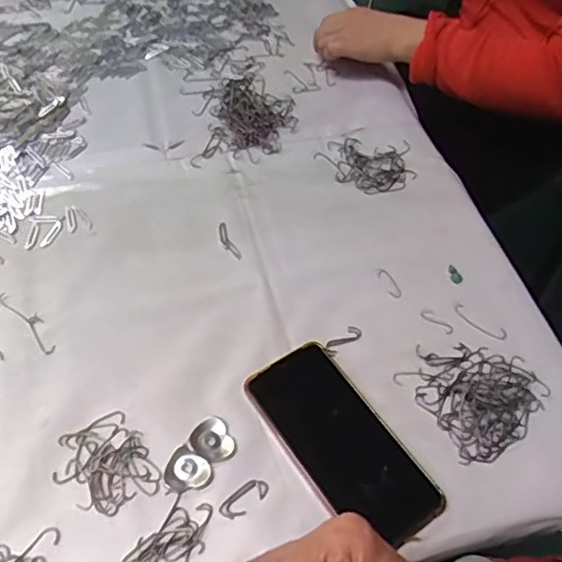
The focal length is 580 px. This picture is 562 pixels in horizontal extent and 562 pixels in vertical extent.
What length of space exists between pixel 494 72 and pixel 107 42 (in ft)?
1.535

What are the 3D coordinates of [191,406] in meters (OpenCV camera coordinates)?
(-0.072, 0.101, 0.473)

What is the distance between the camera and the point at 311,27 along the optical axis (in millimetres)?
739

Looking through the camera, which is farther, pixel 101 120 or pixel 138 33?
pixel 138 33

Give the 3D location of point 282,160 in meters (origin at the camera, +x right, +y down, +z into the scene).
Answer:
(0.002, -0.132, 0.640)

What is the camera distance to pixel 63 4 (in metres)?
0.775

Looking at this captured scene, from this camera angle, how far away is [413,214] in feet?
1.978

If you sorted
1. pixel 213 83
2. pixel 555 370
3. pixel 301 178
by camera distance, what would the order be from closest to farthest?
1. pixel 555 370
2. pixel 301 178
3. pixel 213 83

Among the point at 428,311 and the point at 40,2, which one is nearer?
the point at 428,311

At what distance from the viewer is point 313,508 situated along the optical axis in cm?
43.4

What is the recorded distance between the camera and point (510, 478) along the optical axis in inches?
17.94

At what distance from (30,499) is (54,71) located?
49.9 centimetres

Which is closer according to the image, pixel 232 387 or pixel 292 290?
pixel 232 387

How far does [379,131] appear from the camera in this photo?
2.193 ft

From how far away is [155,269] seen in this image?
1.811 ft

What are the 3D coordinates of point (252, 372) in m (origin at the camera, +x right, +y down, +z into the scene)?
(-0.024, 0.077, 0.488)

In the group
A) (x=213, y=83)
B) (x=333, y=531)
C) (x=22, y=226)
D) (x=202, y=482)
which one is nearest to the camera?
(x=333, y=531)

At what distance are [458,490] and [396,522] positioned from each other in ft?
0.192

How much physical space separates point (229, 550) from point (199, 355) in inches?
6.25

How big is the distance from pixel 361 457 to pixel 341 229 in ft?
0.756

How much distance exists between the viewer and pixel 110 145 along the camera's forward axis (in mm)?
641

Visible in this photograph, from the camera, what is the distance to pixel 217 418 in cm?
46.7

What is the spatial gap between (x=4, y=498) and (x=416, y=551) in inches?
11.89
